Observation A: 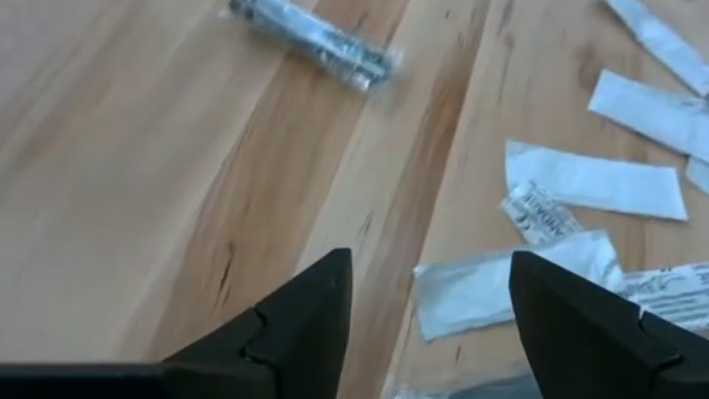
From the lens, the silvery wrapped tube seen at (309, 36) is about 21.3 centimeters away.
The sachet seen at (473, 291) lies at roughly 17.6 centimeters from the camera.
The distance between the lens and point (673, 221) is 20.5 centimeters.
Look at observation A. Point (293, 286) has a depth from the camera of 8.5 centimeters.
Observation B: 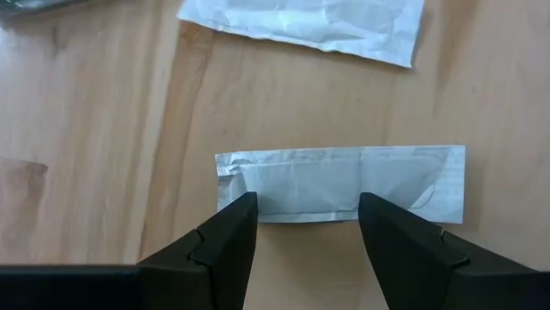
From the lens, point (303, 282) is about 10.8 centimeters away.
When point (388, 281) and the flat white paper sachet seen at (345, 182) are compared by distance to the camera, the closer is point (388, 281).
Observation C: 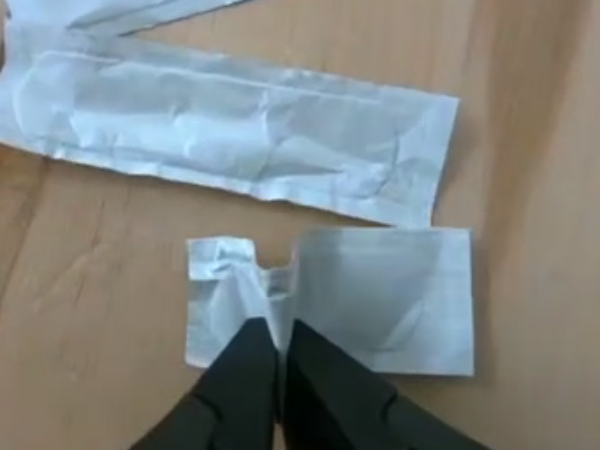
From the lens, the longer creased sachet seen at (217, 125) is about 9.3 centimeters away.
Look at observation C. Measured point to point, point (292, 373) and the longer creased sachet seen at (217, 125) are 4.1 centimeters apart.
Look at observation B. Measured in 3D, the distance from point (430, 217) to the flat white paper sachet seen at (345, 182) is 3.4 centimeters.
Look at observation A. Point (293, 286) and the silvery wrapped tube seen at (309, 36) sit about 15.7 centimeters from each other.
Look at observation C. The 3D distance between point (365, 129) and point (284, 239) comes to 2.2 centimeters.
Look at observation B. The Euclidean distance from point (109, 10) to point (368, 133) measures 11.4 centimeters.
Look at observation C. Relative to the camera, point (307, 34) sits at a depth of 9.5 centimeters.
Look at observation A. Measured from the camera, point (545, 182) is 20.5 centimeters away.
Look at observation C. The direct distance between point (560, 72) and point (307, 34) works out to 4.1 centimeters.
